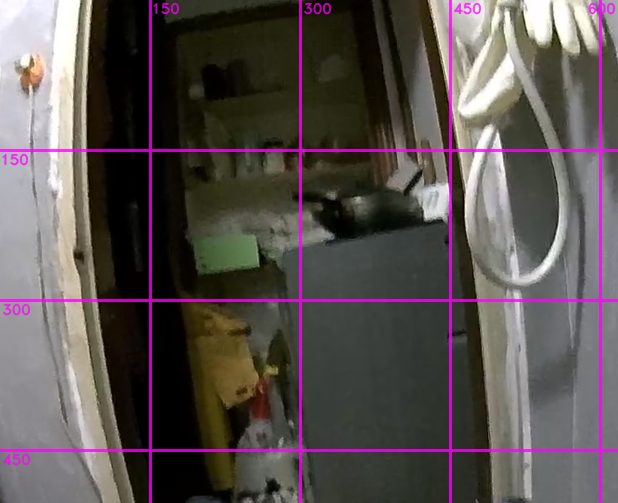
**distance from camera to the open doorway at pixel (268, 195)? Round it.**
The depth is 2.1 meters.

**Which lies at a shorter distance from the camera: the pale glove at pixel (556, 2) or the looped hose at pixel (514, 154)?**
Pretty sure it's the pale glove.

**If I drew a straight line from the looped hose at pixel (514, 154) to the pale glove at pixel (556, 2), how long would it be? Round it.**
It's about 0.3 meters.

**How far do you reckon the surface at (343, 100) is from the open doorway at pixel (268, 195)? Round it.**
Looks like 0.5 meters.

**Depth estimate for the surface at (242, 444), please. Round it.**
1.6 meters.

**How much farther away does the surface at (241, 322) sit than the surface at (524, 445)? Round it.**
That's about 1.0 meters.

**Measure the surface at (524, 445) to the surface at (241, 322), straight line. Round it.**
Close to 1.2 meters.

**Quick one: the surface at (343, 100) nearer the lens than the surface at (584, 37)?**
no

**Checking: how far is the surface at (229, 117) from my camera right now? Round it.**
About 2.2 meters.

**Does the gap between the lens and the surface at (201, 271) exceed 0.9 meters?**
yes

